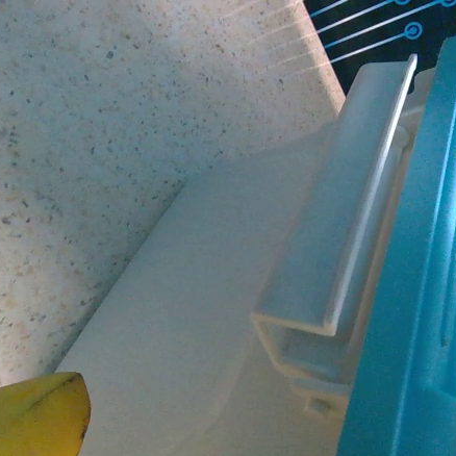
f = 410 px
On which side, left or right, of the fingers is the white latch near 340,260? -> right
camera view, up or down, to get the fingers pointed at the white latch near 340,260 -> up
